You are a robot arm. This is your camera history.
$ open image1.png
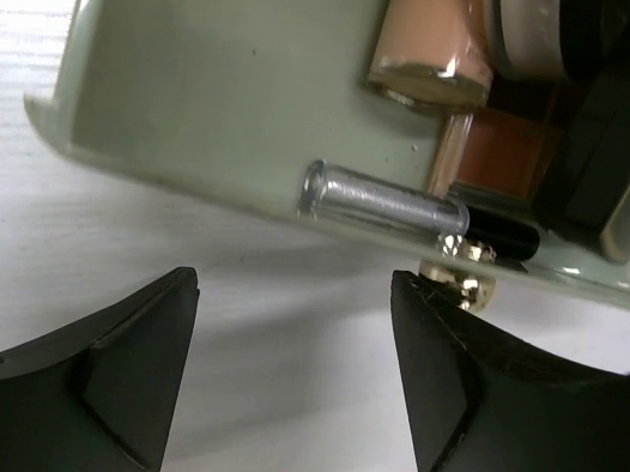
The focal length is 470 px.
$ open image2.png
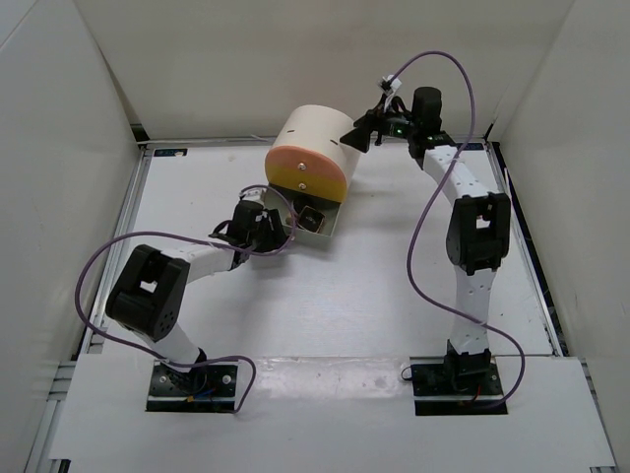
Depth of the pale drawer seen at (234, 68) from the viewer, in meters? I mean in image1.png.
0.153 metres

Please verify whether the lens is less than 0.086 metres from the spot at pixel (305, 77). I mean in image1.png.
nope

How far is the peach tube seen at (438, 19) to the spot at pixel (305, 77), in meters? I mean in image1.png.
0.054 metres

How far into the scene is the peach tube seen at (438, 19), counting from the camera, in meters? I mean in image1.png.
0.122 metres

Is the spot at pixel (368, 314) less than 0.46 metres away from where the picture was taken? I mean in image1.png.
yep

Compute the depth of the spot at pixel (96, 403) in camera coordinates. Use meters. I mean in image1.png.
0.082 metres

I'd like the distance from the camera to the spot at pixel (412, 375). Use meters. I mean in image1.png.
0.118 metres

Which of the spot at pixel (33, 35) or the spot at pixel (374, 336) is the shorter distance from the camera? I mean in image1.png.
the spot at pixel (33, 35)

